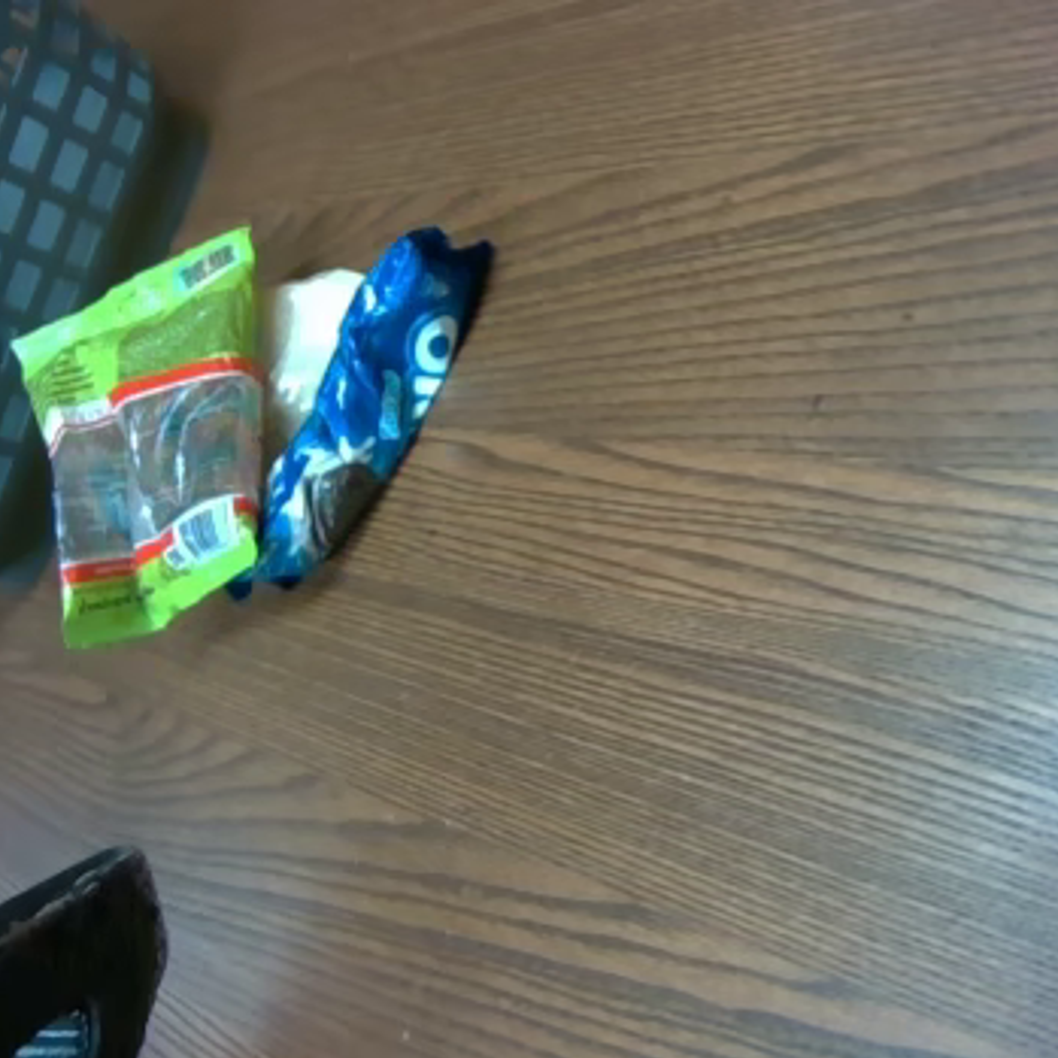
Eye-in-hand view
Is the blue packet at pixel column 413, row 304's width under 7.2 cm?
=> yes
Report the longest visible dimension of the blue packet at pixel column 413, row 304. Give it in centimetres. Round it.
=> 17 cm
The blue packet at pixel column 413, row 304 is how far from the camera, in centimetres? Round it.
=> 43 cm
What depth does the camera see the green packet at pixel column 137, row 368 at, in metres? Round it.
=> 0.46 m
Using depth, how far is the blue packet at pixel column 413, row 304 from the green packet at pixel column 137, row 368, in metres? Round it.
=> 0.15 m
